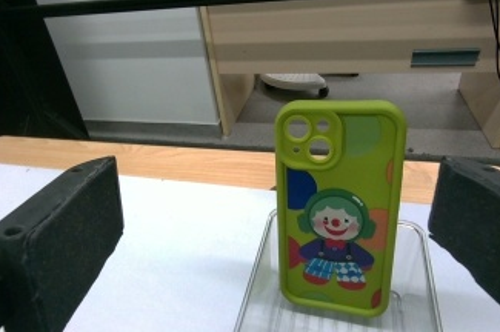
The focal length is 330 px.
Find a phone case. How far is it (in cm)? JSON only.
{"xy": [340, 137], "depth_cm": 19.6}
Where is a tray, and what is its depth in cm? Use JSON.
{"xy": [266, 312], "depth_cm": 25.3}
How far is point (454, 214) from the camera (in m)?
0.085
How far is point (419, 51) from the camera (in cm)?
120.9
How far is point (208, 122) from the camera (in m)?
1.641
